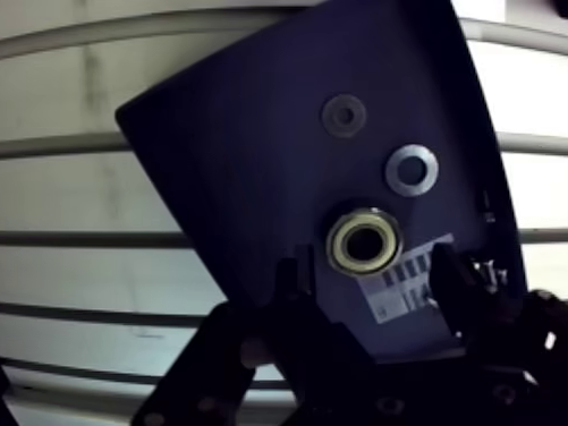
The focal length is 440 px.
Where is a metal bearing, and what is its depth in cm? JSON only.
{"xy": [407, 185], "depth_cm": 18.3}
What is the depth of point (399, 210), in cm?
19.0
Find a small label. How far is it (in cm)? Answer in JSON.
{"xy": [397, 290], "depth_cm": 20.9}
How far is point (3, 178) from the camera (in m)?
0.186
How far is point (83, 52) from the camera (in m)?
0.162
